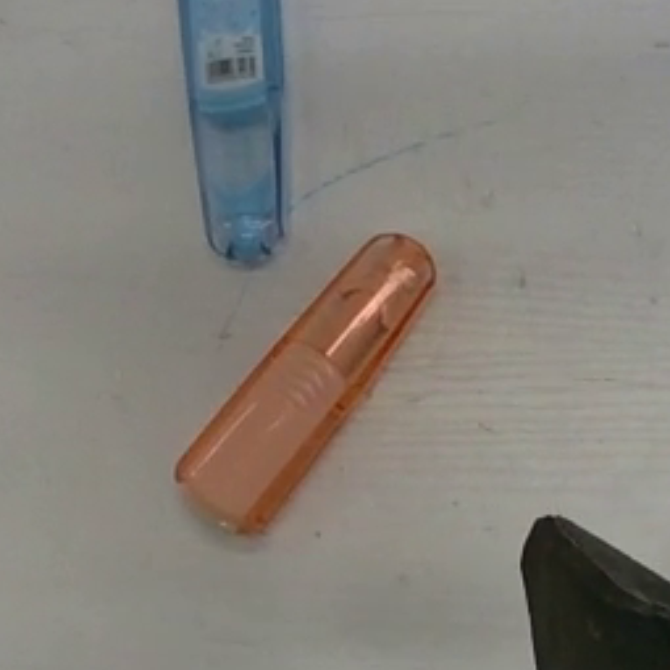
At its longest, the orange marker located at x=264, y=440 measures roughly 85 millimeters.
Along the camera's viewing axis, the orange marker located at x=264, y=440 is 253 millimeters out.
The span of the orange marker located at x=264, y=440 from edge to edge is 25 millimeters.
